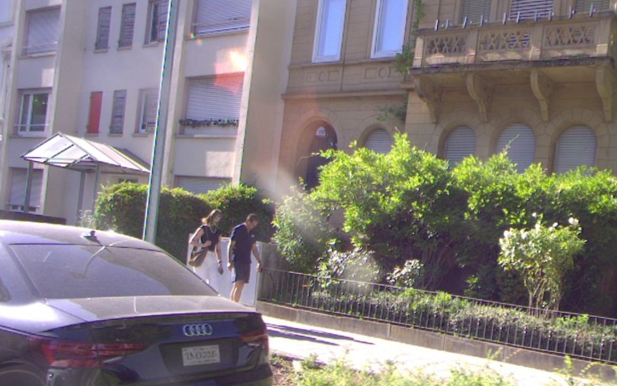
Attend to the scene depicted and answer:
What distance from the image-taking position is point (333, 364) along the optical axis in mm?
6809

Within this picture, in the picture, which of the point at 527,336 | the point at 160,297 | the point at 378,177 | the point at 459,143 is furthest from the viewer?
the point at 459,143

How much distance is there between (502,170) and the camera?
1183 centimetres

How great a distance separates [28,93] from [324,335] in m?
20.2

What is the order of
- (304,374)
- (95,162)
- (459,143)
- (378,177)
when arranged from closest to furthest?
(304,374), (378,177), (459,143), (95,162)

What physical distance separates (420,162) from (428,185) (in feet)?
3.42

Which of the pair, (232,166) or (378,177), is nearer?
(378,177)

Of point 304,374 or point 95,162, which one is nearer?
point 304,374

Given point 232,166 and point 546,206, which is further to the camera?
point 232,166

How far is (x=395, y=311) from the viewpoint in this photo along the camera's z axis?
33.6 feet

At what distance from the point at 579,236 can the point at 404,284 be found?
312 centimetres

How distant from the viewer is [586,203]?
10047mm

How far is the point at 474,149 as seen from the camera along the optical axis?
14325 millimetres

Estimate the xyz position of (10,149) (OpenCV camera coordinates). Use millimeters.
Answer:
(-10739, -1372, 26768)

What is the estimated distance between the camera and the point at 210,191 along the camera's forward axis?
19.4 metres

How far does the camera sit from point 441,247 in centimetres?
1243

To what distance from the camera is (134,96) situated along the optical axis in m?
23.3

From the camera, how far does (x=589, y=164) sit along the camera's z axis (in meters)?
12.5

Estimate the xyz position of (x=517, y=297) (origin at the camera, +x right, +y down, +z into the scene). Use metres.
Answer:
(3.49, 1.66, 10.24)

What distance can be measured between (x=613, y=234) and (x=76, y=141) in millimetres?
16779

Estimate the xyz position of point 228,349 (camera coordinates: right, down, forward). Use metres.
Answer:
(-0.47, 0.90, 3.92)

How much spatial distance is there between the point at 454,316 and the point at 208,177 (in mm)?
11096

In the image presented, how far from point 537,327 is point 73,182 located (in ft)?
66.1
